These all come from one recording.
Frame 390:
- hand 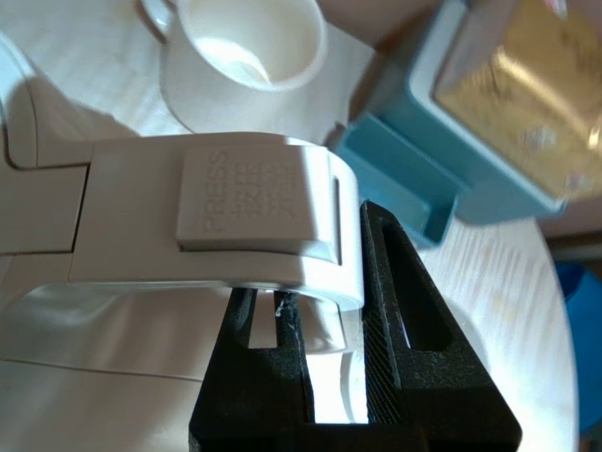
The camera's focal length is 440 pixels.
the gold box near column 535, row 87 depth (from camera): 28 cm
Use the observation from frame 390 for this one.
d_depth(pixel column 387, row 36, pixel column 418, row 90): 10 cm
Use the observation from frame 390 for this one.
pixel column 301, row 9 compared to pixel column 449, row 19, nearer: pixel column 301, row 9
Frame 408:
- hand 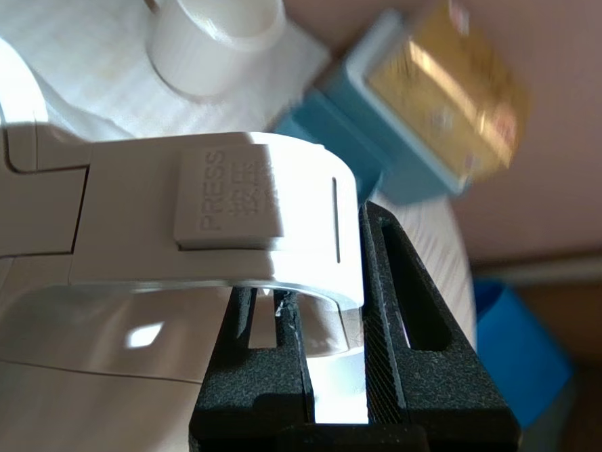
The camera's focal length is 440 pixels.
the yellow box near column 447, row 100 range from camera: 37 cm
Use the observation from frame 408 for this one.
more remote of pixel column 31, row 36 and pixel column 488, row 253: pixel column 488, row 253
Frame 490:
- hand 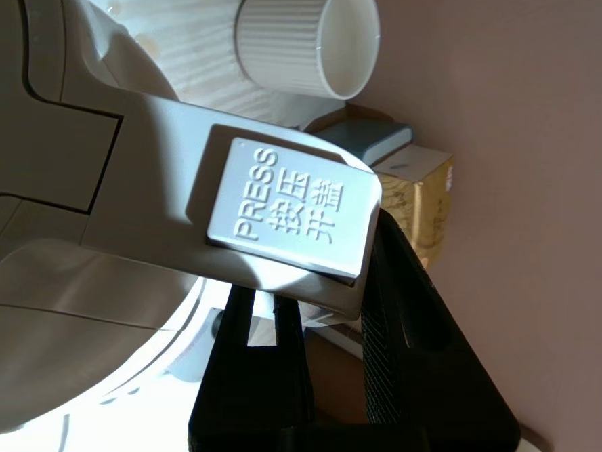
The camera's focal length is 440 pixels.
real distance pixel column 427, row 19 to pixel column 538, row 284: 36 cm
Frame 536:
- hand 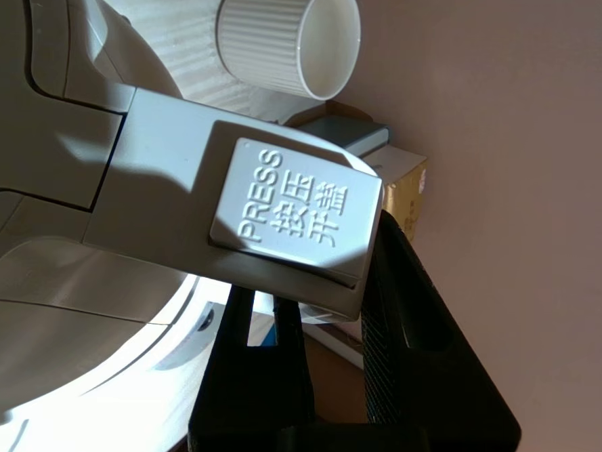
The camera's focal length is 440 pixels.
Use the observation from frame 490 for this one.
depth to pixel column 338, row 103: 56 cm
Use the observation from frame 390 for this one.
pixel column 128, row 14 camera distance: 34 cm
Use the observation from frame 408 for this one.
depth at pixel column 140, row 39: 40 cm
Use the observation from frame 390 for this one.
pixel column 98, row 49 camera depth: 32 cm
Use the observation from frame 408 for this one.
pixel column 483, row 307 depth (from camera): 75 cm
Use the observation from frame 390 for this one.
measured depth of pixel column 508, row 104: 29 cm
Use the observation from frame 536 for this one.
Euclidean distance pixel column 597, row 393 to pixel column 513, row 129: 41 cm
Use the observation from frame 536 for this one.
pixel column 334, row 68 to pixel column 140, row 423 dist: 42 cm
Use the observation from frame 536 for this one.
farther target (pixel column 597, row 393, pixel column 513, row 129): pixel column 597, row 393
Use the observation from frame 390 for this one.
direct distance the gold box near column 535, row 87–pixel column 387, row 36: 18 cm
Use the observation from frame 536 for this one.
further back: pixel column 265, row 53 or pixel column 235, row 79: pixel column 235, row 79
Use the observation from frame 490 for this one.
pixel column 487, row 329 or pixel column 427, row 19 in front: pixel column 427, row 19
